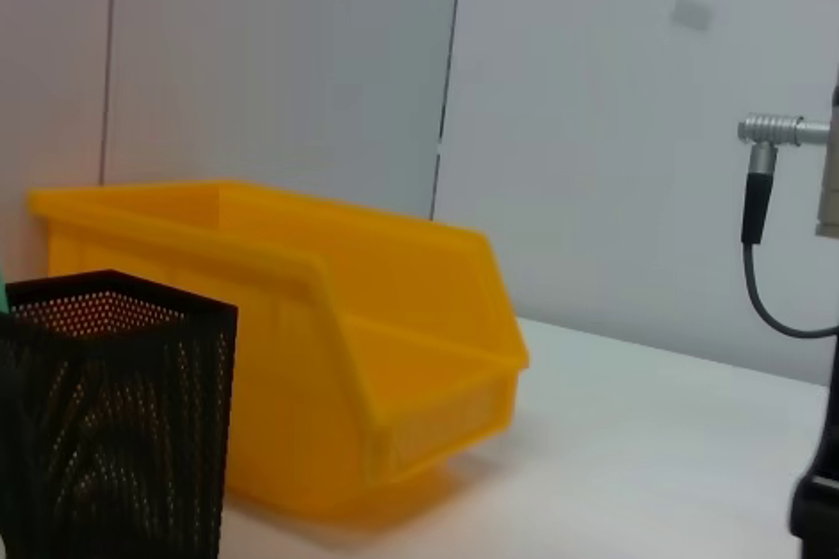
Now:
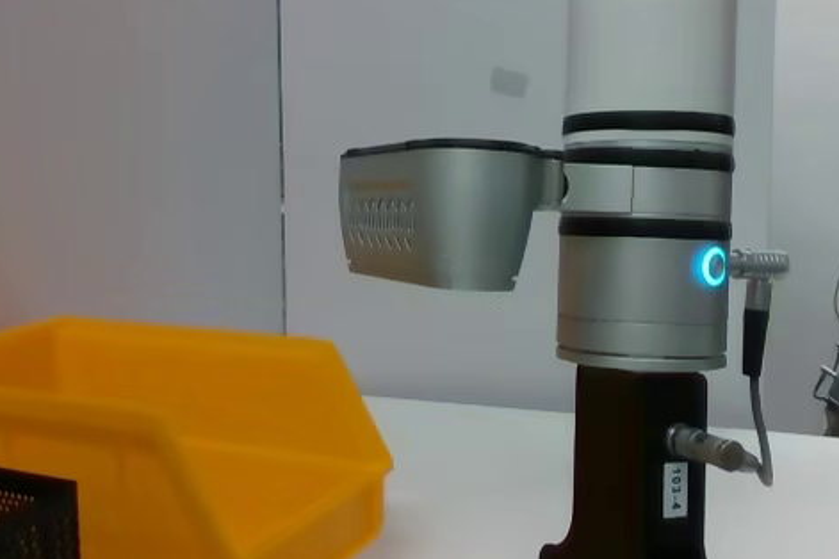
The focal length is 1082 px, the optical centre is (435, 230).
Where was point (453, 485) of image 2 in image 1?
[580, 403]
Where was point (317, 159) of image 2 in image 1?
[482, 78]
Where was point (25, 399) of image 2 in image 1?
[193, 236]
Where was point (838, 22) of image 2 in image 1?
out of view
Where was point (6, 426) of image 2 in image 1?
[172, 260]
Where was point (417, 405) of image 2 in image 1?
[551, 329]
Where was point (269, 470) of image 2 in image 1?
[407, 350]
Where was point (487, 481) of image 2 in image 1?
[615, 406]
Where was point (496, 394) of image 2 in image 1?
[631, 331]
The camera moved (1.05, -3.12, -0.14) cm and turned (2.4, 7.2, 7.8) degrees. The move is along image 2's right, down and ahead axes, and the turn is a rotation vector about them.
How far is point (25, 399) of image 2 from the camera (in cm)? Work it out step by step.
Match in image 1: (193, 236)
Lens distortion: small
With the camera's turn undone = (193, 236) rotated by (-2.4, -7.2, -7.8) degrees = (52, 326)
Shift in y = 326 - 399 = -73 px
Pixels from centre = 326 - 230 = 96 px
Depth = (focal length × move down - pixels from centre × move ahead) / shift = (1082 × (-3.12) - 96 × (-0.14)) / (-73) = (-3375.84 - (-13.44)) / (-73) = -3362.4 / (-73) = 46.1 cm
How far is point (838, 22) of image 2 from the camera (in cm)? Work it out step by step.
Match in image 1: out of view, so can't triangulate
Depth by eye ≈ 246.4 cm
